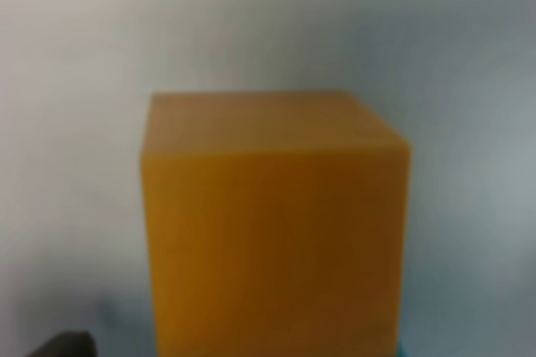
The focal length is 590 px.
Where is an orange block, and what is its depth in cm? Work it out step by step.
Location: (275, 191)
Endpoints: (149, 241), (404, 236)
Apparent size = √((404 - 149)² + (241 - 236)²) = 255 px
Real size ≈ 4.3 cm
Distance = focal length · real size / apparent size = 590 · 4.3 / 255 = 9.9 cm
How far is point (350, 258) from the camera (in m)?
0.102
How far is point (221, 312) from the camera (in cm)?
9.9
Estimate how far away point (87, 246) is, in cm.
12.4
